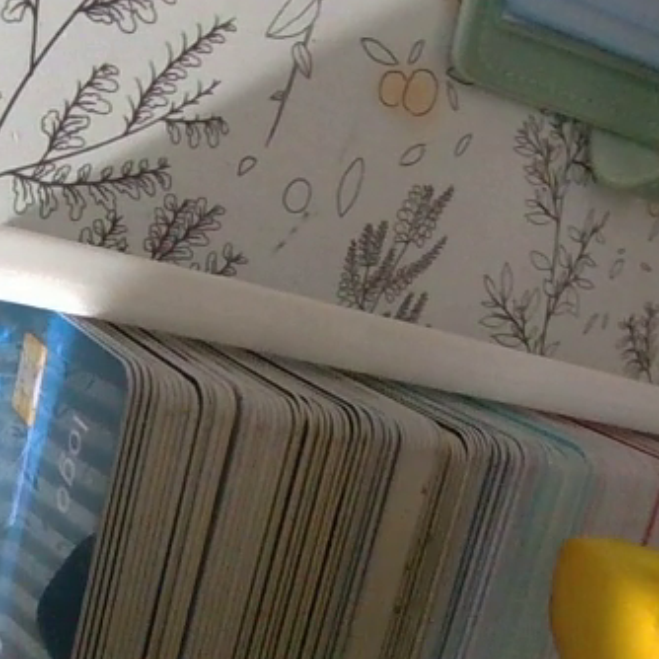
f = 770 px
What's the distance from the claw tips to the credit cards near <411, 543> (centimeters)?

Approximately 1.9 cm.

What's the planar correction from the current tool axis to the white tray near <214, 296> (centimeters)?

You'd move 0.7 cm left and 3.0 cm up.

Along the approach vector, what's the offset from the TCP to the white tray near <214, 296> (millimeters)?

Looks like 17 mm.

